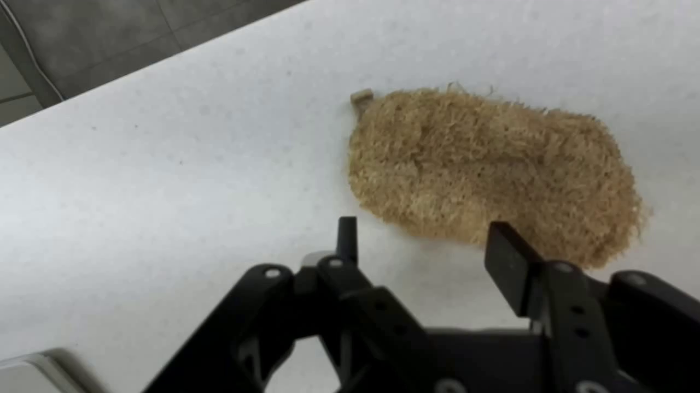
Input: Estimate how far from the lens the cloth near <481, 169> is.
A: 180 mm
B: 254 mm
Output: A
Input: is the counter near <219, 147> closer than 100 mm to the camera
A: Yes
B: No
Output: B
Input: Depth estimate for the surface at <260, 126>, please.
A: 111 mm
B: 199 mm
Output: B
